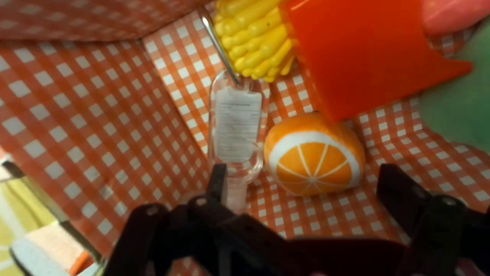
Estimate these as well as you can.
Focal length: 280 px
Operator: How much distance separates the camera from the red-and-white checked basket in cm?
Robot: 12.8 cm
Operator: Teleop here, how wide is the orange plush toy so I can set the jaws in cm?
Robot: 6.0 cm
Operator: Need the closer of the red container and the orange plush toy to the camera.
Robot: the red container
